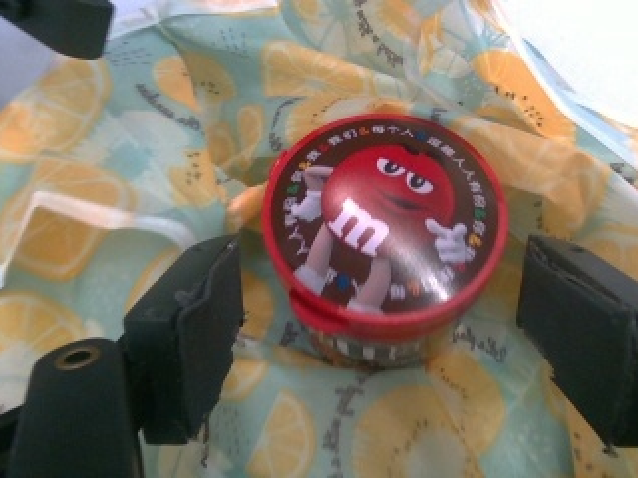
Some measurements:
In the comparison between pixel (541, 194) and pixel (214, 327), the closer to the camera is pixel (214, 327).
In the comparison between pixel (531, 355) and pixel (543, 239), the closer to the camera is pixel (543, 239).
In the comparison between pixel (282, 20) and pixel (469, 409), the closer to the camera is pixel (469, 409).
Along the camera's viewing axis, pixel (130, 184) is 139 millimeters out.
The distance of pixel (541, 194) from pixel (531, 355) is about 67 millimeters.
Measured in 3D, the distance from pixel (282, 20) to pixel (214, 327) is 159 millimeters.
